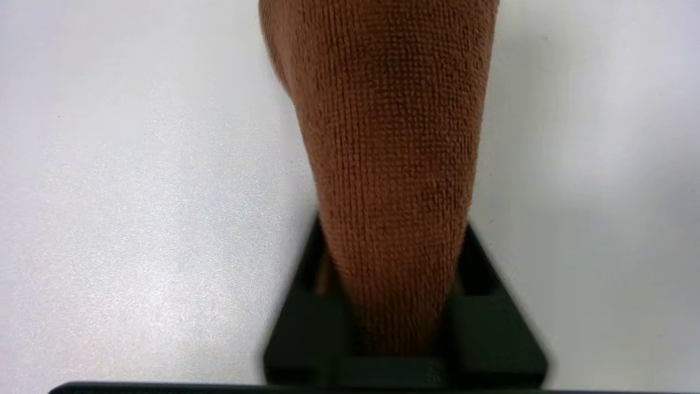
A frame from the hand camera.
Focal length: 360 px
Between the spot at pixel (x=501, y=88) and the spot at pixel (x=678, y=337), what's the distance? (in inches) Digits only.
5.0
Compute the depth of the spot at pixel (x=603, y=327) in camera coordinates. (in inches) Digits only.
5.7
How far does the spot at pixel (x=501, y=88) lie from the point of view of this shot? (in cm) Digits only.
14.3
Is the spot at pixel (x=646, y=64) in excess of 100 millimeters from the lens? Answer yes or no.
Yes.
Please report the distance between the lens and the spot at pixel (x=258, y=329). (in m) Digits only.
0.135
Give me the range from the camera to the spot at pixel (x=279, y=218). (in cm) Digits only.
13.6
